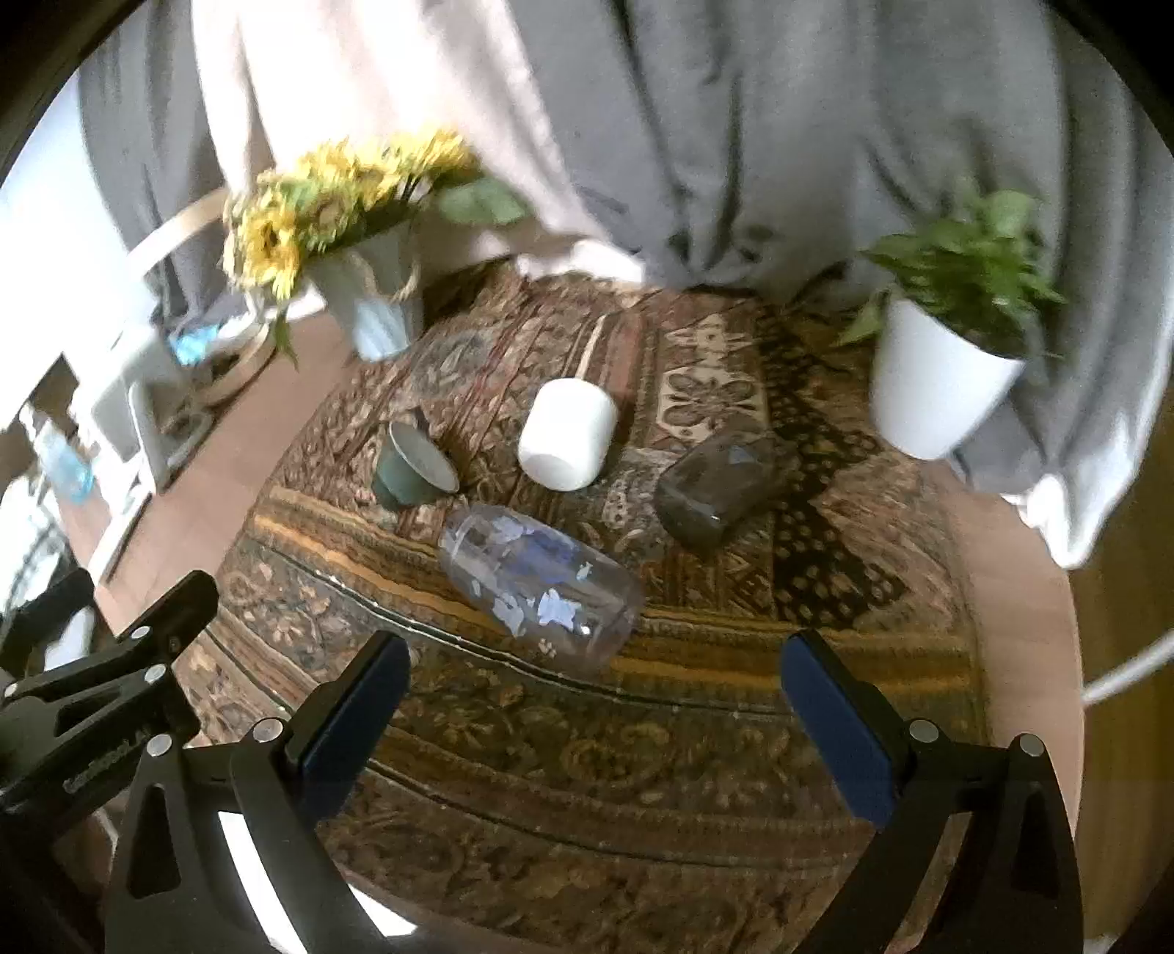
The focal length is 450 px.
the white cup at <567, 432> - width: 0.067m
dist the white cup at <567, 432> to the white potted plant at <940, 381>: 0.314m
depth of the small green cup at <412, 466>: 0.306m
